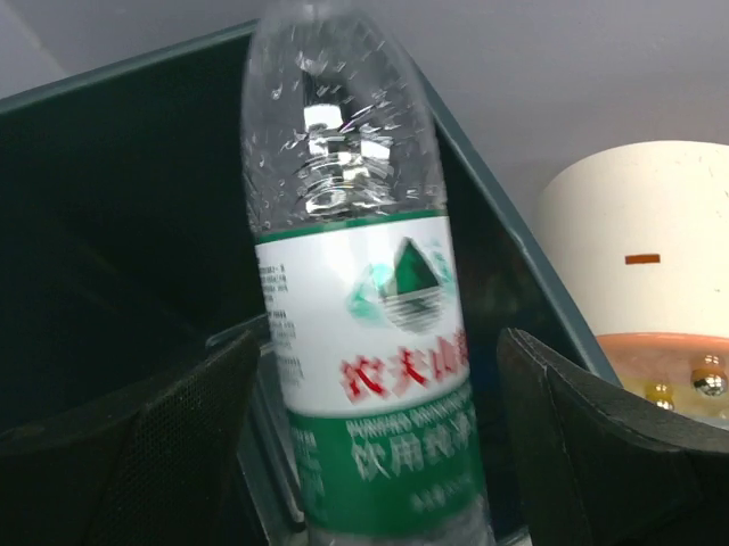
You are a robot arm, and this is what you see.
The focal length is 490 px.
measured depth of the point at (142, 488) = 8.4 centimetres
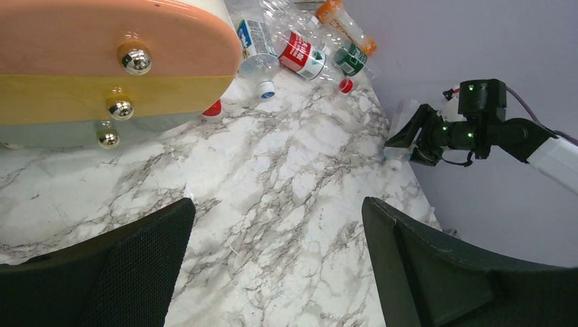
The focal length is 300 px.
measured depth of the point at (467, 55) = 67.8 centimetres
